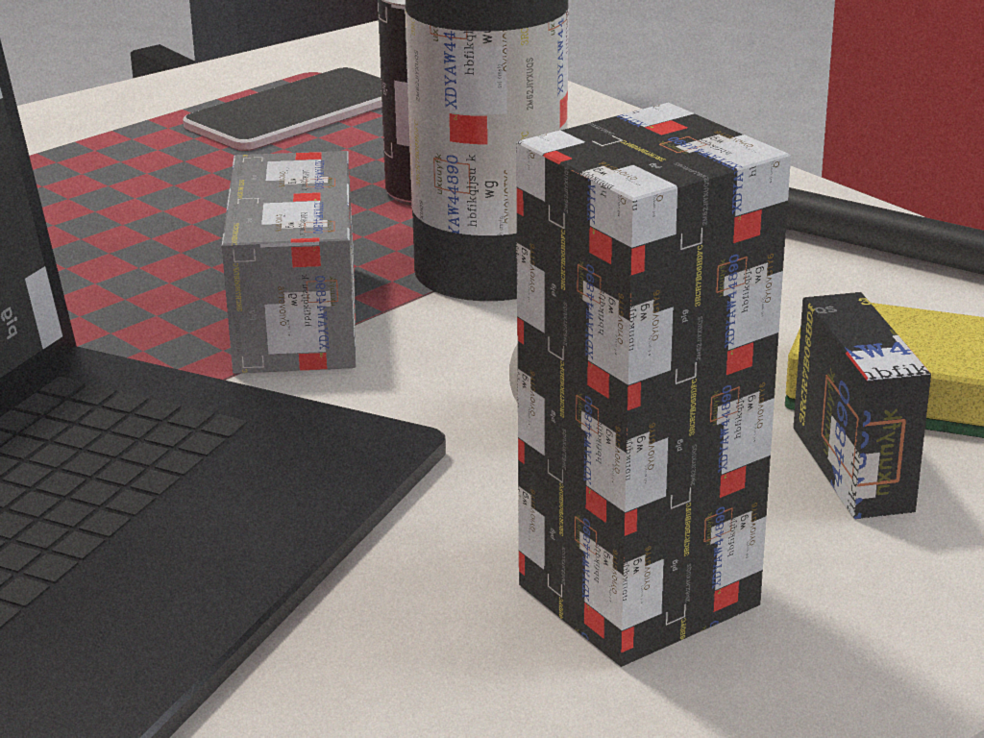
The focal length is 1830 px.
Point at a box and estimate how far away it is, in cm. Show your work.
Location: (861, 405)
Endpoints: (853, 518), (869, 300)
Size in pixels = √((869 − 853)² + (518 − 300)²) = 219 px
Real size ≈ 10.4 cm
Depth = focal length × real size ÷ size in pixels = 1830 × 10.4 ÷ 219 = 86.9 cm
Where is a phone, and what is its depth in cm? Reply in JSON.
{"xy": [288, 110], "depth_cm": 128.1}
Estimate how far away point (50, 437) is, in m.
0.866
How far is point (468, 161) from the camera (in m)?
0.985
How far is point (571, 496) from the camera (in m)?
0.721
